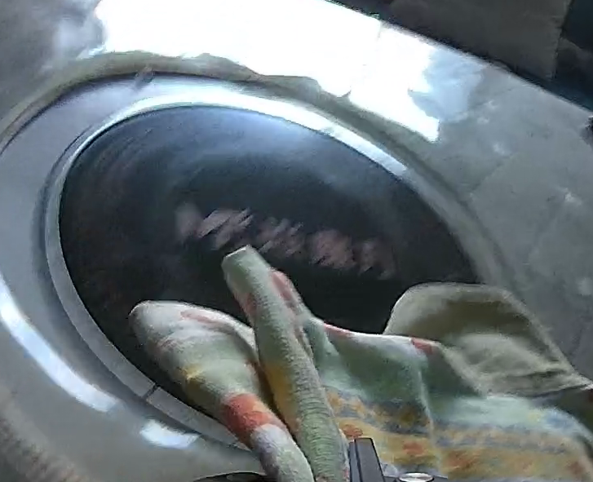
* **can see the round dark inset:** Yes.
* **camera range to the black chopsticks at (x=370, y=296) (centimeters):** Black chopsticks not visible.
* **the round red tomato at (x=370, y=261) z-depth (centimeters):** No round red tomato in view.
